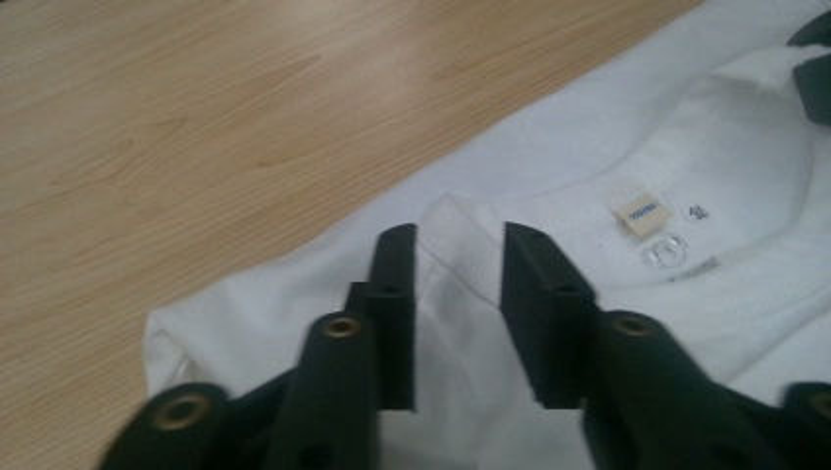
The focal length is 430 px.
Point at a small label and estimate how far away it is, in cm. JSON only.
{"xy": [645, 214], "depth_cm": 13.6}
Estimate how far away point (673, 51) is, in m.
0.19
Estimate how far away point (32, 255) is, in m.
0.16
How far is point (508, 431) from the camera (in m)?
0.10
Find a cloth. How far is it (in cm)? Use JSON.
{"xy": [677, 126], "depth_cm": 16.3}
